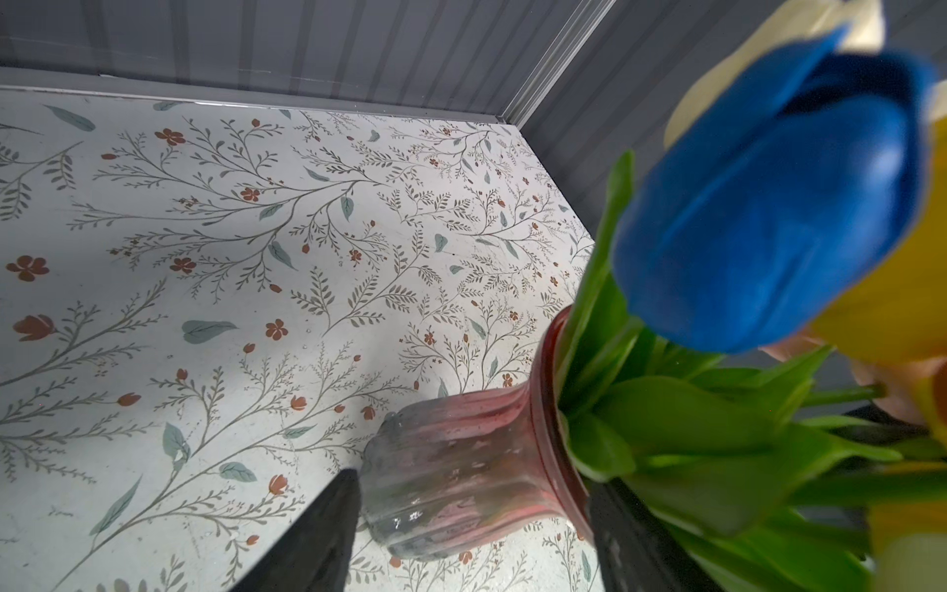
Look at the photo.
Measured at the fingertips, my distance to the blue tulip is 0.090 m.
The vase has a depth from the camera of 0.170 m.
